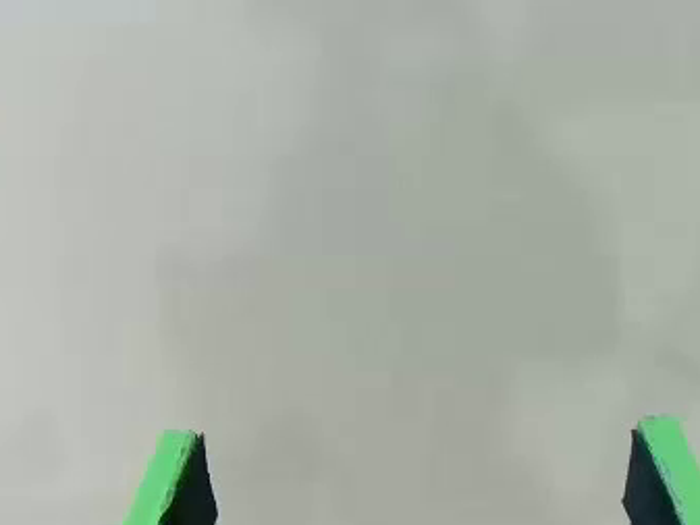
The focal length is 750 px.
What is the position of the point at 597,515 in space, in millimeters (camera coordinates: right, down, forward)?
(83, 87, 237)

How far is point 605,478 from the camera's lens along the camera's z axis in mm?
238

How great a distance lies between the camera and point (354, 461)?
256 millimetres

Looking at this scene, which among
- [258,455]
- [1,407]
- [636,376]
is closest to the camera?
[636,376]

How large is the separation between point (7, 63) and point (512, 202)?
22.2cm

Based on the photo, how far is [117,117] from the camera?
286mm

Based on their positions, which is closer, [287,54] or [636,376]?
[636,376]

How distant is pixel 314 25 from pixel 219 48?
3.8 cm

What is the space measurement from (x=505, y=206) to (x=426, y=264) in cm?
3.4

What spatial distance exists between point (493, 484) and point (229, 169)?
0.480 ft

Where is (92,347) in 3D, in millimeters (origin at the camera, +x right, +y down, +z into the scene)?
(-100, 33, 280)

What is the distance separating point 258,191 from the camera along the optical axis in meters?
0.27

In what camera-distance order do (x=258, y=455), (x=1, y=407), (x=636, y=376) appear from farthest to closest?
1. (x=1, y=407)
2. (x=258, y=455)
3. (x=636, y=376)

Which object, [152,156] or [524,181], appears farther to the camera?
[152,156]

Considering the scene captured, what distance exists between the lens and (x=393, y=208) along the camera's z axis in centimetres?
26.0

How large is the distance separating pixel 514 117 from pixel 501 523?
14.1 centimetres

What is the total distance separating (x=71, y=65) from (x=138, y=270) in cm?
9.3

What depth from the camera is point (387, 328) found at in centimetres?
25.7

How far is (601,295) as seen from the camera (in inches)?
9.59

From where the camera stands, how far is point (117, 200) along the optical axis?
0.28 metres

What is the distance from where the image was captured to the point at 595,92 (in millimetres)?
250

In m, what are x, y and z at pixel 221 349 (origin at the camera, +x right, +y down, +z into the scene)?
(-0.047, 0.031, 0.269)

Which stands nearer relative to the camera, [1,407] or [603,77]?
[603,77]
